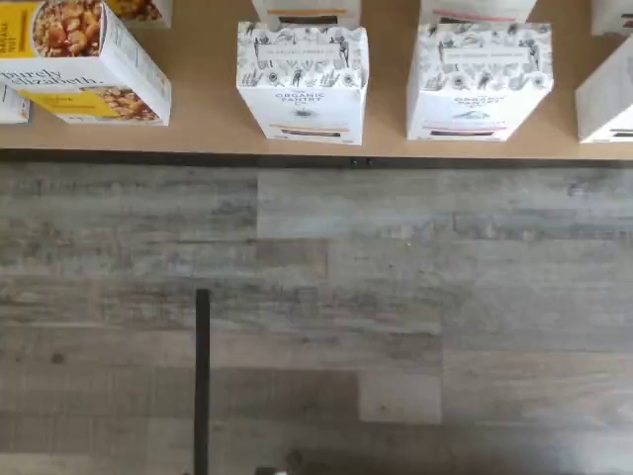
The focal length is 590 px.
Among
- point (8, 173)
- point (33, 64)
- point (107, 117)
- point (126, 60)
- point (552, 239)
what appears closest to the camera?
point (33, 64)

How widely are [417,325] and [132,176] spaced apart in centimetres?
43.7

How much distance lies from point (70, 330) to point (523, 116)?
62.8 centimetres

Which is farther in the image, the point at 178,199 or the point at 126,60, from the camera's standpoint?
the point at 178,199

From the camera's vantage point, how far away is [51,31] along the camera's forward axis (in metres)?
0.559

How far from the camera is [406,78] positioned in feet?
2.421

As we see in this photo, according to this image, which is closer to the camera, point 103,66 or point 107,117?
point 103,66

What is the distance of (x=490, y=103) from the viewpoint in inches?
22.75

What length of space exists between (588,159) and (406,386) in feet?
1.172

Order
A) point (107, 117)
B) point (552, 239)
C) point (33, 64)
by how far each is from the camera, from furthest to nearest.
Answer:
point (552, 239), point (107, 117), point (33, 64)

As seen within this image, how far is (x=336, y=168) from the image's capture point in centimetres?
80.7

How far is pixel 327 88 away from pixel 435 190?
11.24 inches

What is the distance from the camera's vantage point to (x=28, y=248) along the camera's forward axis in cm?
82.4

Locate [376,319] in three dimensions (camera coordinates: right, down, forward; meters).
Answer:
(0.067, 0.093, 0.779)

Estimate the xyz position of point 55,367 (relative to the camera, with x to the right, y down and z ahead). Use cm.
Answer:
(-36.0, 15.9, 80.3)

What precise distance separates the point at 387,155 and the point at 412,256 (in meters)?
0.141

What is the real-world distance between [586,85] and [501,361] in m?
0.345

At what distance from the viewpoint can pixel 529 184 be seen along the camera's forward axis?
2.581 feet

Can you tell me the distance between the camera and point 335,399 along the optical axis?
0.772 metres

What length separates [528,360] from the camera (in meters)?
0.758

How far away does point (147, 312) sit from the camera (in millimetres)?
802

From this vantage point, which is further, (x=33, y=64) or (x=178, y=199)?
(x=178, y=199)

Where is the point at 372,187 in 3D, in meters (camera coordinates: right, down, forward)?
(0.064, -0.082, 0.801)
